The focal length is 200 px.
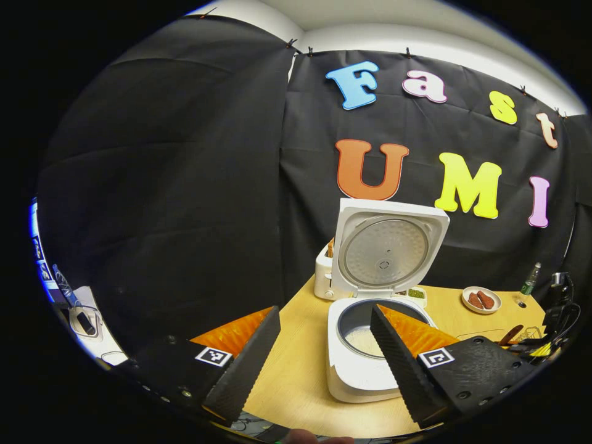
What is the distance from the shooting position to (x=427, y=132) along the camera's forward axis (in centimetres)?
61.0

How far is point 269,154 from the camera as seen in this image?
0.794 meters

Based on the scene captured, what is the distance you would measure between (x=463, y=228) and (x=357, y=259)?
62.3 cm

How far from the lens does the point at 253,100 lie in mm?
652

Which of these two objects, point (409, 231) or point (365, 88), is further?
point (365, 88)

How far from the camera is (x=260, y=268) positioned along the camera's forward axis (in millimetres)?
879

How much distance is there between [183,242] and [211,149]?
37.7 cm

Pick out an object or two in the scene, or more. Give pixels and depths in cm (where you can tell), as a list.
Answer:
- white rice cooker (365,376)
- white appliance (325,271): 56.8 cm

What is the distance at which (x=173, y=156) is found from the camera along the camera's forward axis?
52.3 centimetres

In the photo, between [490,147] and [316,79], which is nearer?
[490,147]

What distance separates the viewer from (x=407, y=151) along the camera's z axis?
67.0 centimetres

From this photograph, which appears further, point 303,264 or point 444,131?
point 303,264

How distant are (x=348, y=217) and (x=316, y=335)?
0.363 metres

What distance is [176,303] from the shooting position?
23.65 inches

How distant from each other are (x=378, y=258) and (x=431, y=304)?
1.294 ft

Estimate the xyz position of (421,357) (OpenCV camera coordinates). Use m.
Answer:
(0.051, 0.069, 0.053)

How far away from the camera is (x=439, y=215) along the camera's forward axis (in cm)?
29.1

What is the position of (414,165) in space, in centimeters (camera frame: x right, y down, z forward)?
(47.3, -27.1, 67.0)
